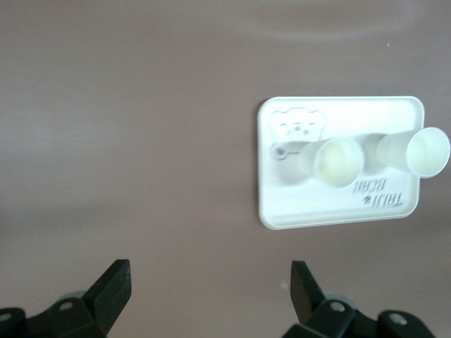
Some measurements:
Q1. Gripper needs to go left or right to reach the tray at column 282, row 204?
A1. Right!

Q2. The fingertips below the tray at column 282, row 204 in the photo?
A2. Yes.

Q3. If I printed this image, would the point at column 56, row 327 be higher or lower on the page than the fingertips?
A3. In the image, the point at column 56, row 327 appears lower than the fingertips.

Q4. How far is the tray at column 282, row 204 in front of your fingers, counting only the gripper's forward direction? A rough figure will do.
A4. About 31 centimeters, forward only.

